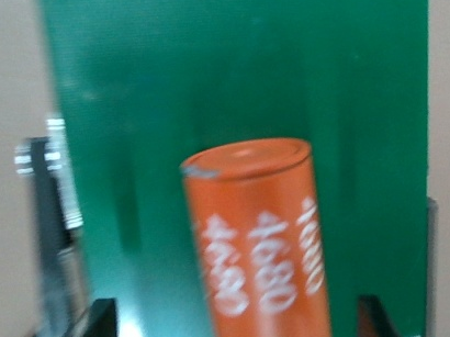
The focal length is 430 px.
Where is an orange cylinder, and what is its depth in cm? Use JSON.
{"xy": [249, 189], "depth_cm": 13.6}
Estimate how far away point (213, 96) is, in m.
0.166
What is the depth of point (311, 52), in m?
0.168
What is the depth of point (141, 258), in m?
0.175
